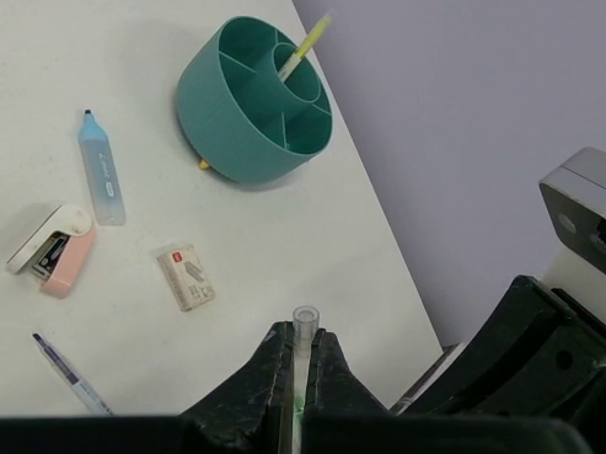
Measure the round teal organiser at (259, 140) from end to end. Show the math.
Real size ≈ 13.5 cm
Endpoints: (203, 48), (300, 164)
Apparent size = √((300 - 203)² + (164 - 48)²) = 151 px
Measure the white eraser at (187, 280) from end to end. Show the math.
Real size ≈ 5.4 cm
Endpoints: (172, 248), (199, 304)
Apparent size = √((199 - 172)² + (304 - 248)²) = 62 px
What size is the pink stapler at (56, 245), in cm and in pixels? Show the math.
Real size ≈ 5.8 cm
Endpoints: (38, 275), (79, 208)
Apparent size = √((79 - 38)² + (275 - 208)²) = 79 px
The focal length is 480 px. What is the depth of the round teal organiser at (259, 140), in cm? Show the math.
Distance from the camera = focal length × real size / apparent size = 480 × 13.5 / 151 = 42.9 cm
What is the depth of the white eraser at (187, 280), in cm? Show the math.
Distance from the camera = focal length × real size / apparent size = 480 × 5.4 / 62 = 41.8 cm
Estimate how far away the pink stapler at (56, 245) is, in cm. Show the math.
Distance from the camera = focal length × real size / apparent size = 480 × 5.8 / 79 = 35.2 cm
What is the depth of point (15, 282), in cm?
34.1
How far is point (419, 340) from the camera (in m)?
0.708
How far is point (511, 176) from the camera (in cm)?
65.9
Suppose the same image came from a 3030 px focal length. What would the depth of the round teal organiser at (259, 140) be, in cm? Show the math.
Distance from the camera = focal length × real size / apparent size = 3030 × 13.5 / 151 = 270.9 cm
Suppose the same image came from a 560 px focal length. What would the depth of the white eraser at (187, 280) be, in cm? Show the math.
Distance from the camera = focal length × real size / apparent size = 560 × 5.4 / 62 = 48.8 cm
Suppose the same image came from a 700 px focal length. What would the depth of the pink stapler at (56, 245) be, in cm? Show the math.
Distance from the camera = focal length × real size / apparent size = 700 × 5.8 / 79 = 51.4 cm
